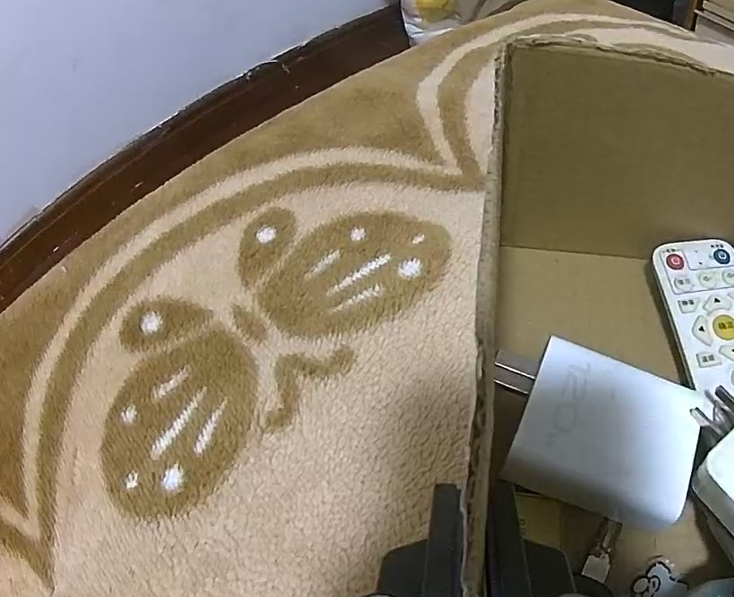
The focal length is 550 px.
1. How far apart, point to point, are the white charger at (602, 443) and point (268, 580) in cm? Round it.
It's about 13 centimetres.
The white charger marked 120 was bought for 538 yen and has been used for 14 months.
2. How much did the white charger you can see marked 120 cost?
The white charger cost 538 yen.
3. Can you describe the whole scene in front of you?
A cardboard box holding a white charger, a white remote and a few other small items sits on a soft beige and brown fabric. The fabric has a butterfly pattern with white spots and streaks. A pale wall with a dark wooden strip along its base is behind it.
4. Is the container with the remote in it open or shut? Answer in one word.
Open
5. Depth ordering question: the patterned beige carpet at (123, 358) in front of the white charger at (602, 443) relative to the camera?
no
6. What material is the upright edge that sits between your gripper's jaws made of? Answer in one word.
Cardboard
